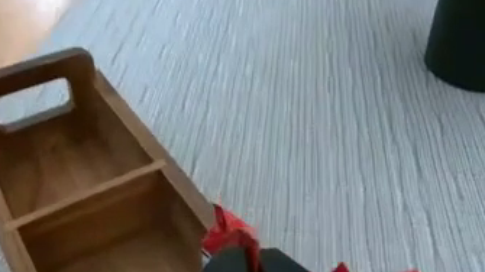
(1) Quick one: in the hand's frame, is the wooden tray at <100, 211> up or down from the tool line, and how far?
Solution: 3.0 centimeters down
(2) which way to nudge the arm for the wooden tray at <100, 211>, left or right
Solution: left
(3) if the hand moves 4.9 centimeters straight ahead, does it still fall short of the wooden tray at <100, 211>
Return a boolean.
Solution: true
